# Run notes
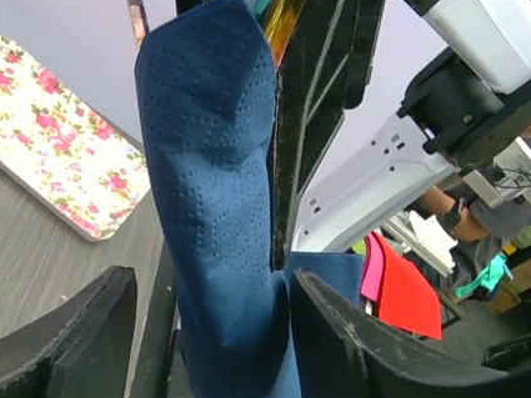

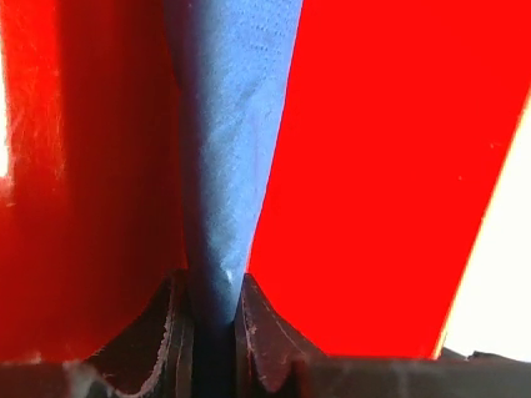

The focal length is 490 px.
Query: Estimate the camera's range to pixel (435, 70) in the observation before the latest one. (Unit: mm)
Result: 477
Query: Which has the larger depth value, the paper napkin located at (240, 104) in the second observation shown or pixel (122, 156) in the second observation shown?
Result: pixel (122, 156) in the second observation shown
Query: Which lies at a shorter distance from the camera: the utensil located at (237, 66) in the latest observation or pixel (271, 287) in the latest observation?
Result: utensil located at (237, 66) in the latest observation
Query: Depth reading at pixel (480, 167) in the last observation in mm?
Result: 143
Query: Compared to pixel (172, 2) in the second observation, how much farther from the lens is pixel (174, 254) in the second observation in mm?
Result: 51
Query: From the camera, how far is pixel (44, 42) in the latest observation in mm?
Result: 98
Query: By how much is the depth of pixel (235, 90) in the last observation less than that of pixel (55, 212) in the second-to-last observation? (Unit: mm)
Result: 440
